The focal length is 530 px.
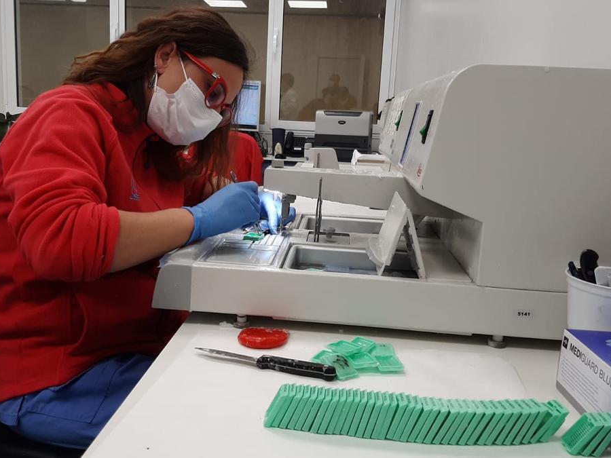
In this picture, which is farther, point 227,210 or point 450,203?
point 227,210

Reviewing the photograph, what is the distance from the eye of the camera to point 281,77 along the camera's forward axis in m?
4.53

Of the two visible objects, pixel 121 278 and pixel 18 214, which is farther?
pixel 121 278

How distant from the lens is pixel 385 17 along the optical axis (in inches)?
173

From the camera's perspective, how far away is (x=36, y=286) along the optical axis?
943 millimetres

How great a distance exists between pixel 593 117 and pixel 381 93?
3.77m

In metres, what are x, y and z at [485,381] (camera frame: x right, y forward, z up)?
(0.26, 0.79, -0.22)

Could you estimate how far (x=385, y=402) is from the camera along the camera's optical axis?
0.64 metres

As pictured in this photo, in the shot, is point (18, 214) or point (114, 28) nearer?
point (18, 214)

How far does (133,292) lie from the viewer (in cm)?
104

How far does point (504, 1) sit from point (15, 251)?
1442mm

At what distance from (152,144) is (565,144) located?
33.6 inches

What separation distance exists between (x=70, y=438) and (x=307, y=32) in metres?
4.21

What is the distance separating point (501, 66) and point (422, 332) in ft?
1.54

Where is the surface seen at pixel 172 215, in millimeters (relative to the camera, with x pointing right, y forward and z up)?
(-248, 987, 25)

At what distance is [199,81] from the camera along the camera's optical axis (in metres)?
1.10

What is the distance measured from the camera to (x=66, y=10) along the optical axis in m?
4.55

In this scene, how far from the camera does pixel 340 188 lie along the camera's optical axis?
1104 millimetres

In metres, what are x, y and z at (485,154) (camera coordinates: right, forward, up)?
(0.29, 0.88, 0.12)

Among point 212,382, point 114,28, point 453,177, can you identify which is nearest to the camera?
point 212,382

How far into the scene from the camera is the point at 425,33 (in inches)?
117

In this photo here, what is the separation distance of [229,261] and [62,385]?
0.36 m

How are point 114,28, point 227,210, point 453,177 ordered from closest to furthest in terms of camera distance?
point 453,177 < point 227,210 < point 114,28
